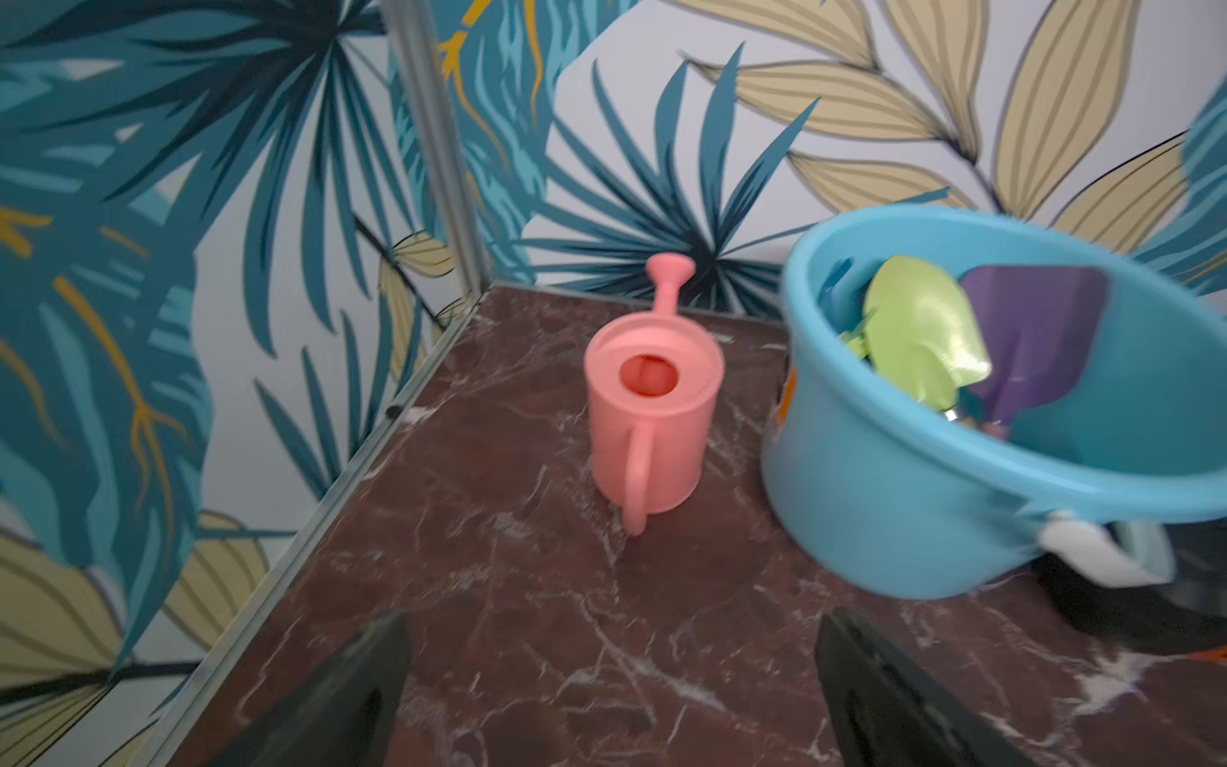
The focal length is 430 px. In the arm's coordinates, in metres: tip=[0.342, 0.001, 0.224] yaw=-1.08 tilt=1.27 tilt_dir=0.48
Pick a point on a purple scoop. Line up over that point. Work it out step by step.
Purple scoop: at (1034, 333)
Where the gripper would land: (595, 763)
Error right in the picture ≈ 0.284 m
Error up in the picture ≈ 0.192 m
Picture right, in the arm's axes = (cos(yaw), sin(yaw)) = (cos(-1.08), sin(-1.08)) = (0.471, -0.882)
Picture up, in the arm's axes = (-sin(yaw), cos(yaw)) = (0.882, 0.471)
Move = error right × picture right + error up × picture up = 0.284 × (0.471, -0.882) + 0.192 × (0.882, 0.471) = (0.303, -0.160) m
New position = tip + move = (0.342, 0.001) + (0.303, -0.160) = (0.645, -0.159) m
Distance to move = √(0.303² + (-0.160)²) = 0.343 m
Lined up before moving (within 0.02 m)? 0.343 ≥ 0.02, so no
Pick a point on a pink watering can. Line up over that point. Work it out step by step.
Pink watering can: at (653, 404)
Where the gripper would land: (595, 763)
Error right in the picture ≈ 0.030 m
Error up in the picture ≈ 0.150 m
Picture right, in the arm's axes = (cos(yaw), sin(yaw)) = (cos(-1.08), sin(-1.08)) = (0.471, -0.882)
Picture up, in the arm's axes = (-sin(yaw), cos(yaw)) = (0.882, 0.471)
Move = error right × picture right + error up × picture up = 0.030 × (0.471, -0.882) + 0.150 × (0.882, 0.471) = (0.146, 0.044) m
New position = tip + move = (0.342, 0.001) + (0.146, 0.044) = (0.488, 0.045) m
Distance to move = √(0.146² + 0.044²) = 0.152 m
Lined up before moving (within 0.02 m)? 0.152 ≥ 0.02, so no
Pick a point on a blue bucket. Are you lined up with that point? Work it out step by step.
Blue bucket: at (897, 505)
Where the gripper would land: (595, 763)
Error right in the picture ≈ 0.151 m
Error up in the picture ≈ 0.084 m
Picture right, in the arm's axes = (cos(yaw), sin(yaw)) = (cos(-1.08), sin(-1.08)) = (0.471, -0.882)
Picture up, in the arm's axes = (-sin(yaw), cos(yaw)) = (0.882, 0.471)
Move = error right × picture right + error up × picture up = 0.151 × (0.471, -0.882) + 0.084 × (0.882, 0.471) = (0.145, -0.094) m
New position = tip + move = (0.342, 0.001) + (0.145, -0.094) = (0.487, -0.093) m
Distance to move = √(0.145² + (-0.094)²) = 0.173 m
Lined up (within 0.02 m)? 0.173 ≥ 0.02, so no
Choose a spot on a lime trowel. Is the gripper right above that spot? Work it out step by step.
Lime trowel: at (922, 339)
Where the gripper would land: (595, 763)
Error right in the picture ≈ 0.213 m
Error up in the picture ≈ 0.193 m
Picture right, in the arm's axes = (cos(yaw), sin(yaw)) = (cos(-1.08), sin(-1.08)) = (0.471, -0.882)
Picture up, in the arm's axes = (-sin(yaw), cos(yaw)) = (0.882, 0.471)
Move = error right × picture right + error up × picture up = 0.213 × (0.471, -0.882) + 0.193 × (0.882, 0.471) = (0.271, -0.097) m
New position = tip + move = (0.342, 0.001) + (0.271, -0.097) = (0.613, -0.096) m
Distance to move = √(0.271² + (-0.097)²) = 0.288 m
Lined up (within 0.02 m)? 0.288 ≥ 0.02, so no
